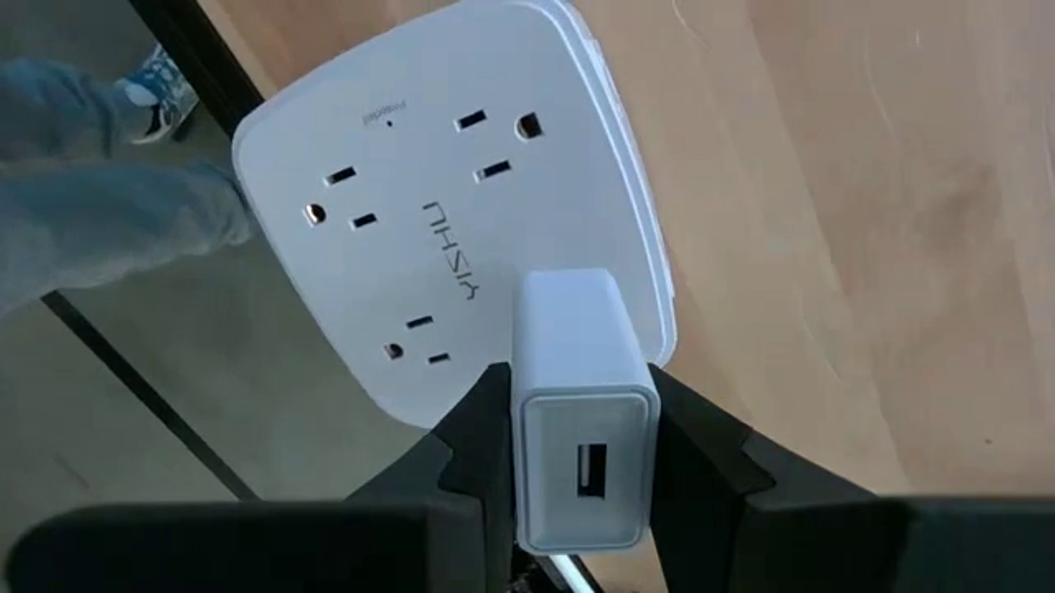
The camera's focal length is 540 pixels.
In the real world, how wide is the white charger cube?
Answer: About 0.9 inches.
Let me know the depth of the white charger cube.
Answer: About 3.1 inches.
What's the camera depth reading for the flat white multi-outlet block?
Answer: About 5.6 inches.
